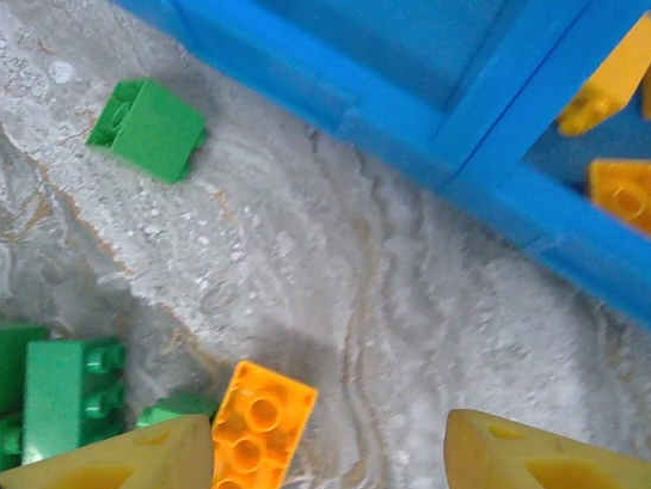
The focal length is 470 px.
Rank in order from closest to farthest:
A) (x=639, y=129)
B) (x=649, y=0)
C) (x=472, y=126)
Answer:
1. (x=649, y=0)
2. (x=472, y=126)
3. (x=639, y=129)

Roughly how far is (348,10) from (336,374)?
162 millimetres

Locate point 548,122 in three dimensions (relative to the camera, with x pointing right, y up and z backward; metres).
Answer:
(0.062, 0.034, -0.129)

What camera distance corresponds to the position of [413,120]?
15.0 cm

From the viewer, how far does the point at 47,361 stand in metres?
0.163

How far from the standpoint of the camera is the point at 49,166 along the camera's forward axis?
0.203 metres

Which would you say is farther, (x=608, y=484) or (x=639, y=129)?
(x=639, y=129)

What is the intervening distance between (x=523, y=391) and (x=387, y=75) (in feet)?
0.492

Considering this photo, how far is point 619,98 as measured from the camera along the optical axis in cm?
17.9

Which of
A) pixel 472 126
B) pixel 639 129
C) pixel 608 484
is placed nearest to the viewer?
pixel 608 484

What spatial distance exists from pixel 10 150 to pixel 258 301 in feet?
0.418

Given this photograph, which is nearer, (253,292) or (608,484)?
(608,484)

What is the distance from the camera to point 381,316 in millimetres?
200

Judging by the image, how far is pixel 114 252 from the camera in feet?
0.653

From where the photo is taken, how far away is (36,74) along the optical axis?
20.8 cm

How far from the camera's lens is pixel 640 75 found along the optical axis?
0.180 m

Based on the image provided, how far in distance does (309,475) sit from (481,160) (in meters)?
0.141

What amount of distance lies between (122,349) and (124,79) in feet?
0.388

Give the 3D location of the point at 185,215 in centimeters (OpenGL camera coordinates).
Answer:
(-6.0, 1.2, -20.2)

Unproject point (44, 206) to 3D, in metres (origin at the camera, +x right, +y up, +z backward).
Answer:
(-0.121, 0.016, -0.200)

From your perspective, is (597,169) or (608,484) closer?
(608,484)

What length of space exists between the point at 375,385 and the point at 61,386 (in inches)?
4.71

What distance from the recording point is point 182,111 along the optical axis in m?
0.187
